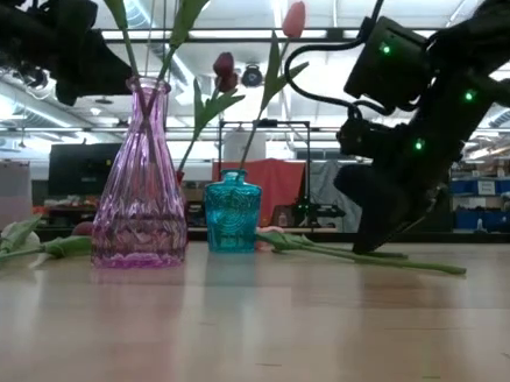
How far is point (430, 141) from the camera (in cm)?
34.9
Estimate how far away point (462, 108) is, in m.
0.336
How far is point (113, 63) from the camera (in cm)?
49.0
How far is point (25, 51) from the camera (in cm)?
45.5
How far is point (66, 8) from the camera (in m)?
0.415
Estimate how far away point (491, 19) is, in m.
0.327
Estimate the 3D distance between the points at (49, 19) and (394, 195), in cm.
46.1
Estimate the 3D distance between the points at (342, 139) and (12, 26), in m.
0.404
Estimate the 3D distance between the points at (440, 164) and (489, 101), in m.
0.069
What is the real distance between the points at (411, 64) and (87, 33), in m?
0.382
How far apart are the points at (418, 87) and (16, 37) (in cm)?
45.5
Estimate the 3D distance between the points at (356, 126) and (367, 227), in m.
0.104
